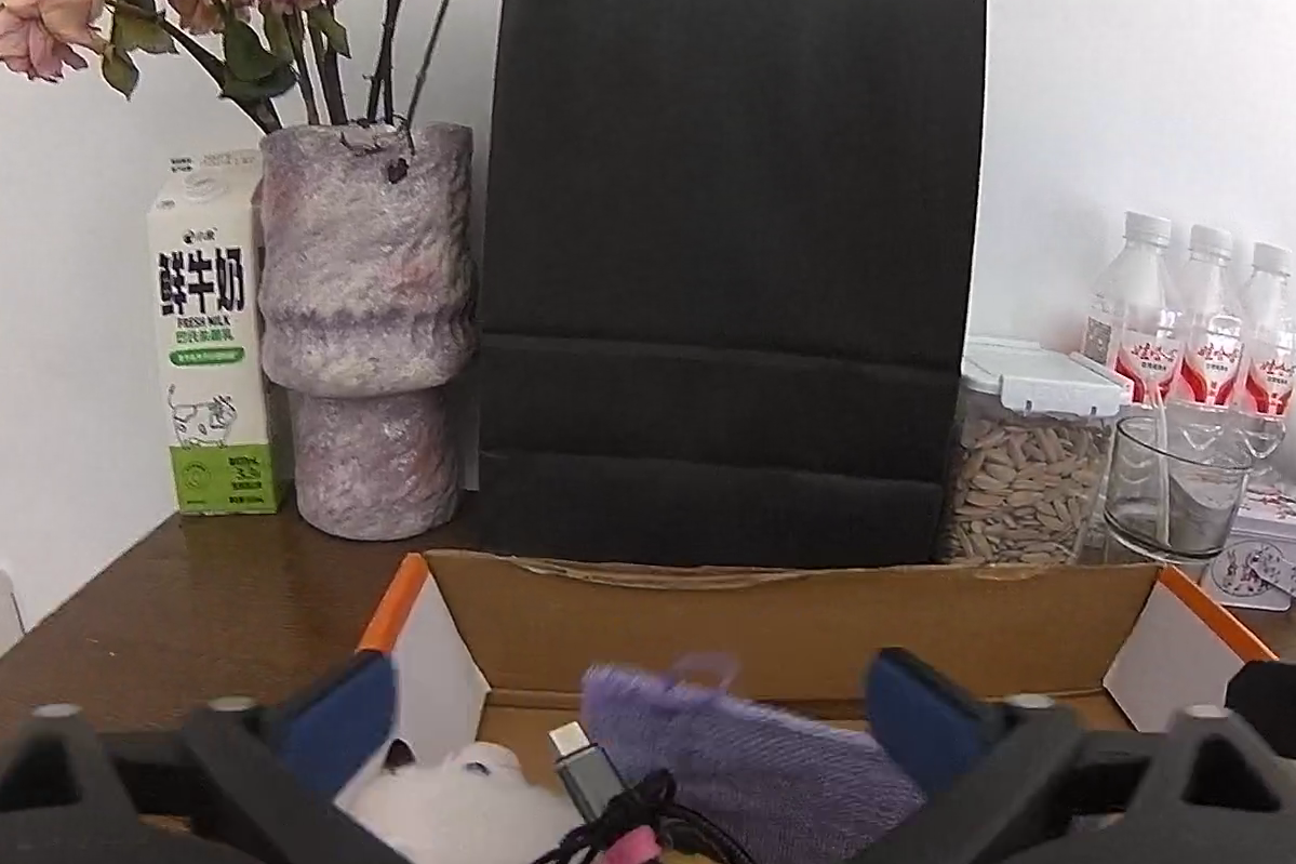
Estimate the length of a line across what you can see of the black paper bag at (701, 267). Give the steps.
True size ≈ 25.1 cm
Opposite edges: (485, 254), (968, 285)
Size in pixels = √((968 - 485)² + (285 - 254)²) = 484 px
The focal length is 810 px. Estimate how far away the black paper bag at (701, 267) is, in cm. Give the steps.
Depth = focal length · true size / size in pixels = 810 · 25.1 / 484 = 42.0 cm
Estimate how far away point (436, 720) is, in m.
0.271
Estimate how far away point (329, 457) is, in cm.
45.6
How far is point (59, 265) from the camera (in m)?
0.539
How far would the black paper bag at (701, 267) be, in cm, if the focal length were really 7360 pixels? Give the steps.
Depth = focal length · true size / size in pixels = 7360 · 25.1 / 484 = 381.7 cm
